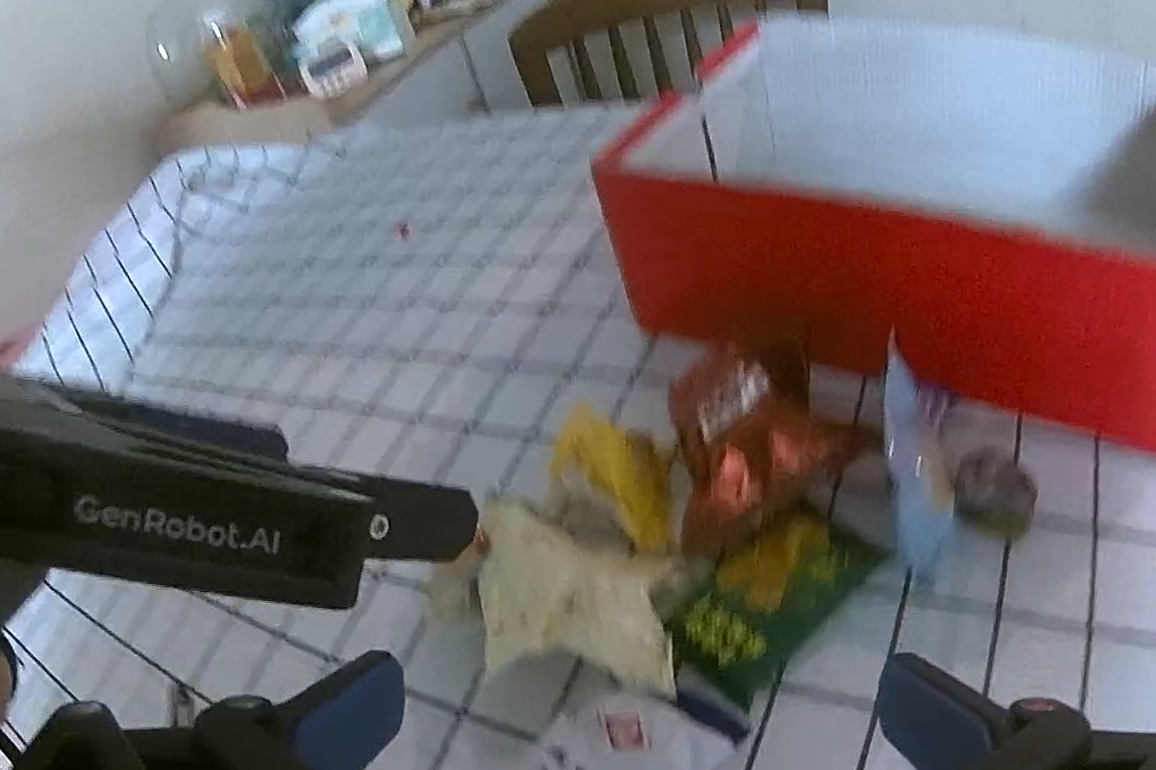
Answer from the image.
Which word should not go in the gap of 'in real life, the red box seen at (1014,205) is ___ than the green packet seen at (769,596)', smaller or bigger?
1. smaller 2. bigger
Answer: 1
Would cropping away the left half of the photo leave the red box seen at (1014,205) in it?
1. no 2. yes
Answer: 2
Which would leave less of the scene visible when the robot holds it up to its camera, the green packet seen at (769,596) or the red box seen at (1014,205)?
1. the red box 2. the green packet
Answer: 1
